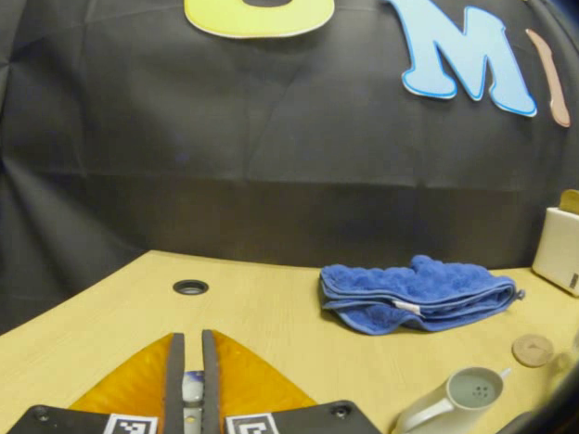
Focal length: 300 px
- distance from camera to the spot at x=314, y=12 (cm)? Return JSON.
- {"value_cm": 44.9}
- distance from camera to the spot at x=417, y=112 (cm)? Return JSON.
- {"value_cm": 50.4}
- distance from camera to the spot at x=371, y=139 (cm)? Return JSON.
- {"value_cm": 51.6}
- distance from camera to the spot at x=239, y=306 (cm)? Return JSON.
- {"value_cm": 41.3}
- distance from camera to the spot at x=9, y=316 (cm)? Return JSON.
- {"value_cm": 47.3}
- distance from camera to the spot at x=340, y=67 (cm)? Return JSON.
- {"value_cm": 49.5}
